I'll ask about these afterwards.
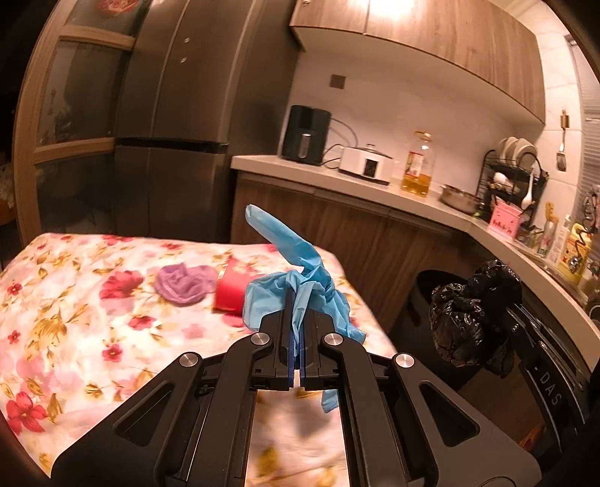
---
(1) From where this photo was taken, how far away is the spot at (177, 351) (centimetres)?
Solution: Approximately 21.0 cm.
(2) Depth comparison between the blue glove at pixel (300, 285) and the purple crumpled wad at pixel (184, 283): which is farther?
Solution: The purple crumpled wad.
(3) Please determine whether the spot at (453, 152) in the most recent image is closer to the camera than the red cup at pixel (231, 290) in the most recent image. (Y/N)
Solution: N.
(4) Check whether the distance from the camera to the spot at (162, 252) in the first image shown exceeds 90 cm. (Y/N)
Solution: N.
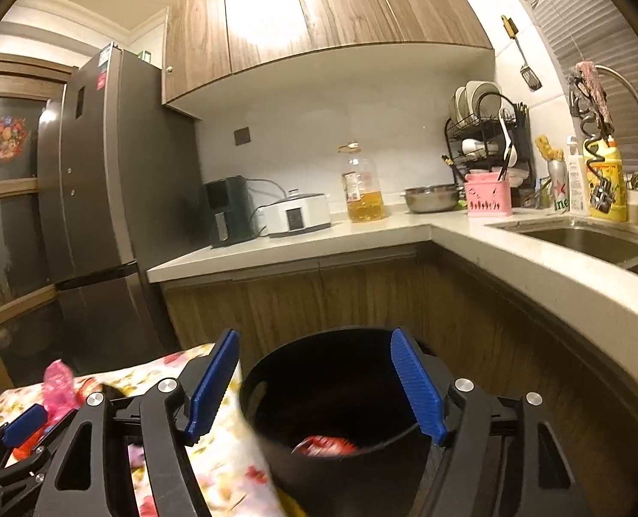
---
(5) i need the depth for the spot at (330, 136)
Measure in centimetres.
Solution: Approximately 122.7 cm.
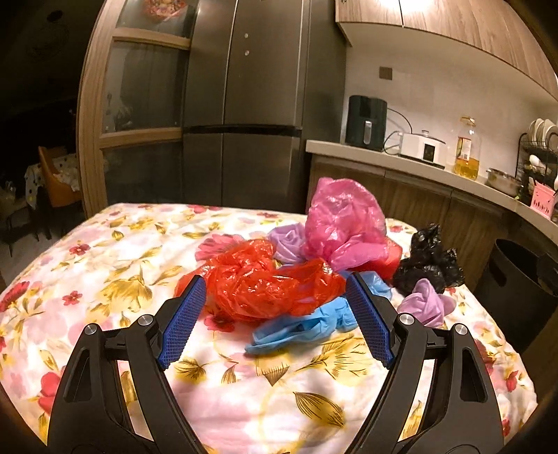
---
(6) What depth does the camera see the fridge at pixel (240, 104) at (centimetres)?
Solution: Approximately 80.3 cm.
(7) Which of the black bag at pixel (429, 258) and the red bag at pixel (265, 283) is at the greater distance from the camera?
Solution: The black bag.
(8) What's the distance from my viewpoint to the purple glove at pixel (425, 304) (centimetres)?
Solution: Approximately 15.5 cm.
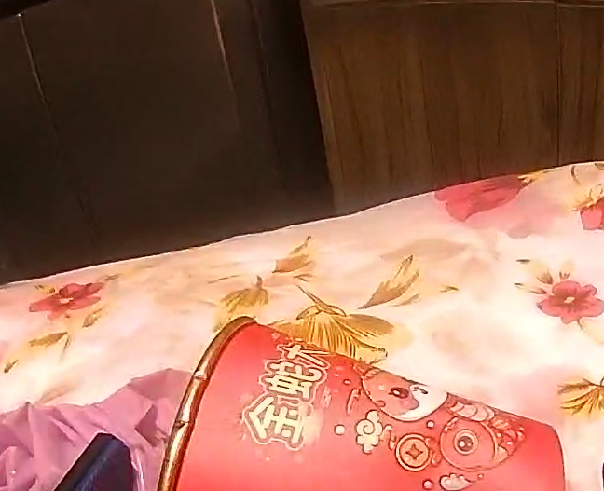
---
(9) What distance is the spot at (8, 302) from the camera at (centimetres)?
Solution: Approximately 30.0 cm.
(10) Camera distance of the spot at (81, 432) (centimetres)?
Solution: Approximately 15.6 cm.
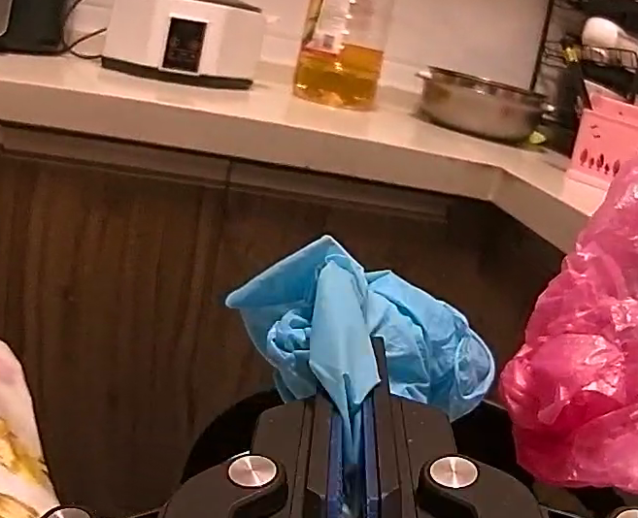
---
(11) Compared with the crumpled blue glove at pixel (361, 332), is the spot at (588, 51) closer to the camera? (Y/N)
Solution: N.
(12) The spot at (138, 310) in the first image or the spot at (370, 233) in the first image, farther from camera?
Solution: The spot at (370, 233) in the first image.
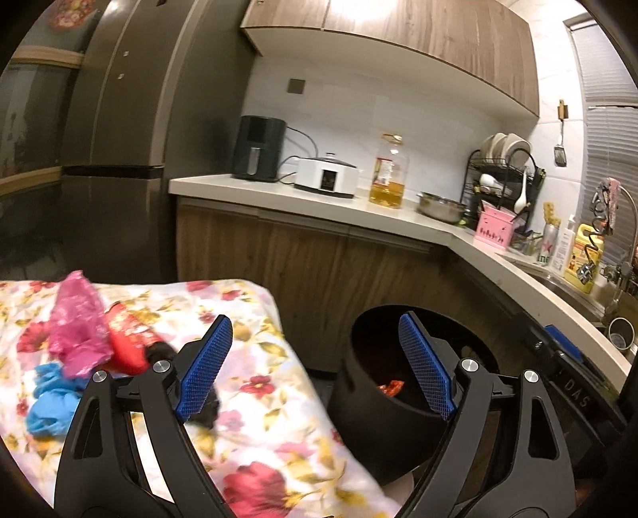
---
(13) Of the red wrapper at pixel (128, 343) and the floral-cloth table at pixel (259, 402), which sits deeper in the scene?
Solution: The floral-cloth table.
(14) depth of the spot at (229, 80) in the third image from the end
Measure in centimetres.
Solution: Approximately 64.6 cm.
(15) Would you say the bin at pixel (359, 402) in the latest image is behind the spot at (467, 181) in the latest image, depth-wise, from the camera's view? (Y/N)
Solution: N.
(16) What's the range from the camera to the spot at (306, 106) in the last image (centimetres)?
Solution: Approximately 112.2 cm.
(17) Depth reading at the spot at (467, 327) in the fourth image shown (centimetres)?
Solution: Approximately 23.8 cm.
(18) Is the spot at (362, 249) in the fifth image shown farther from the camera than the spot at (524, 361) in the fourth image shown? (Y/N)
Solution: Y.
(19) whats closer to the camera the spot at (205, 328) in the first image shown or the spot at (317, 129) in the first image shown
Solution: The spot at (205, 328) in the first image shown.
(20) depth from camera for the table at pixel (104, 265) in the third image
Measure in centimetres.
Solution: Approximately 20.7 cm.
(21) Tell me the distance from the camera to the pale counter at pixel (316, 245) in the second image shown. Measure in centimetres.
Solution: Approximately 75.7 cm.
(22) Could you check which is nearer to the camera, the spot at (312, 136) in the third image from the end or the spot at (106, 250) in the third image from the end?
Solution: The spot at (312, 136) in the third image from the end.
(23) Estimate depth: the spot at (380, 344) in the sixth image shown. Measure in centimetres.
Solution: Approximately 37.6 cm.
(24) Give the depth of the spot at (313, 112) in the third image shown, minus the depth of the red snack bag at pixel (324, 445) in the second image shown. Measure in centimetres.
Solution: 49.1 cm.
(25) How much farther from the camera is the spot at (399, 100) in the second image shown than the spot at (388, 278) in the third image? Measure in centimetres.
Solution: 90.4 cm.
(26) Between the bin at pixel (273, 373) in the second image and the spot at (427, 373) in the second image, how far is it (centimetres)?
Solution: Approximately 28.7 cm.
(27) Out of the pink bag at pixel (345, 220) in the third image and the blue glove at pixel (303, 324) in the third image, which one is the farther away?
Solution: The pink bag.
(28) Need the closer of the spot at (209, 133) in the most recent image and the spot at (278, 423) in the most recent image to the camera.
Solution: The spot at (278, 423) in the most recent image.
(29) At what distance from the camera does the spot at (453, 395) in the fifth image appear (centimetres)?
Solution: Approximately 14.1 cm.
